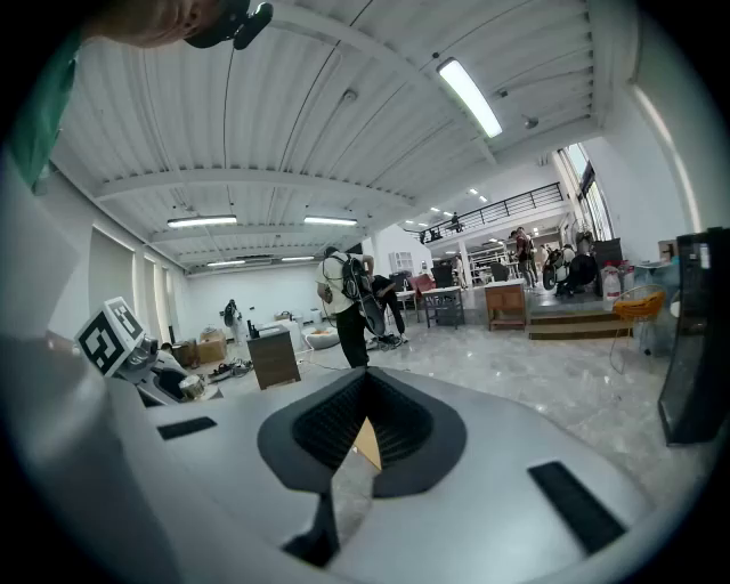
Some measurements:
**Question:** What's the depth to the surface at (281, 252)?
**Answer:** 368 centimeters.

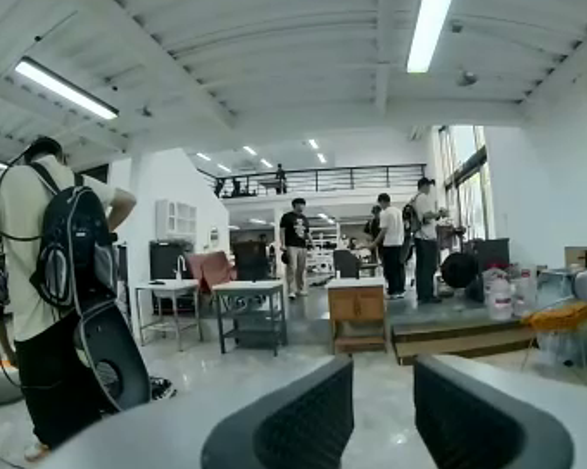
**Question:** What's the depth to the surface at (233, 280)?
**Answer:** 285 centimeters.

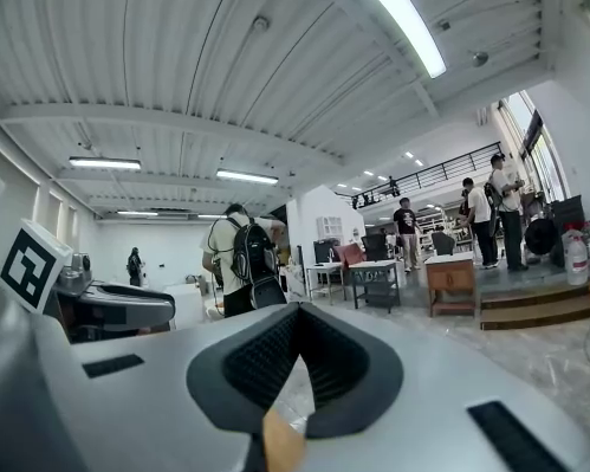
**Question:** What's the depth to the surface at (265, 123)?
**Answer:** 168 centimeters.

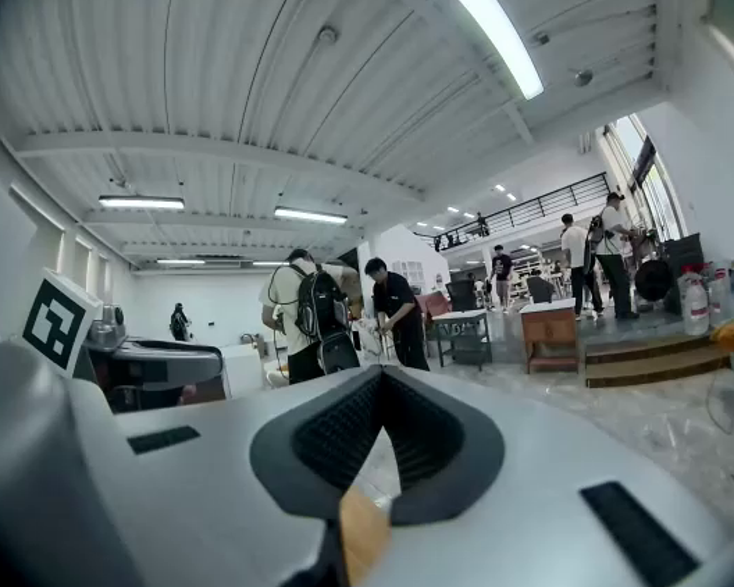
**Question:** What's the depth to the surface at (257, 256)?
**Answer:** 361 centimeters.

